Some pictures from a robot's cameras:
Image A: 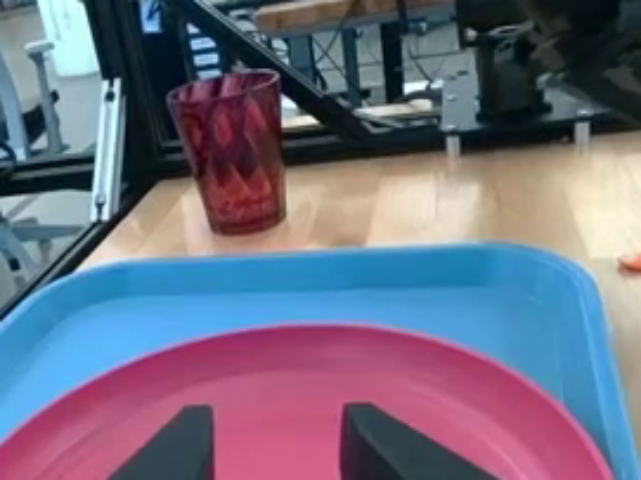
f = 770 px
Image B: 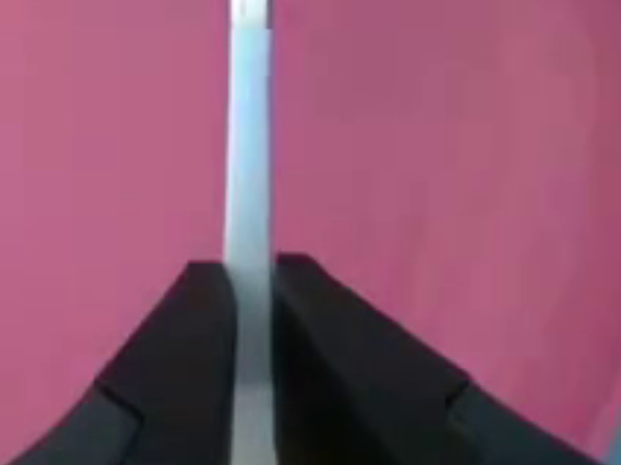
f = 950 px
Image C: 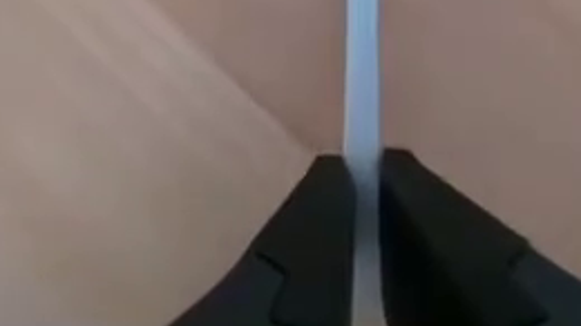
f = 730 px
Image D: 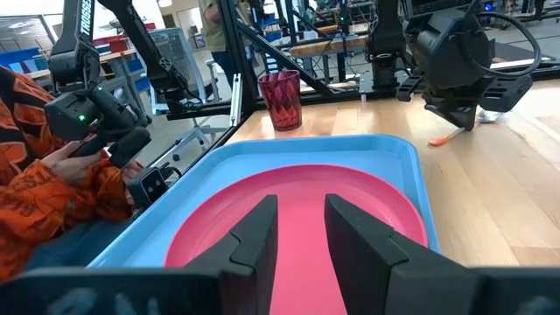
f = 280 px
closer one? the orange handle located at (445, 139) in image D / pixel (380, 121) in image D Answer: orange handle located at (445, 139) in image D
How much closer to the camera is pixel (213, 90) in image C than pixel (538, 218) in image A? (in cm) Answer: 45.1
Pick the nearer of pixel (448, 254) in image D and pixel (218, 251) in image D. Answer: pixel (218, 251) in image D
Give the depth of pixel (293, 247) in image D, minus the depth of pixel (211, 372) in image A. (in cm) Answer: -8.1
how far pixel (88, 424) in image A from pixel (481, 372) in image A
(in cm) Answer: 18.7
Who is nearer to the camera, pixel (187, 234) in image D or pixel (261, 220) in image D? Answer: pixel (261, 220) in image D
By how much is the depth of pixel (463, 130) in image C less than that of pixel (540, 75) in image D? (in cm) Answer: 49.2
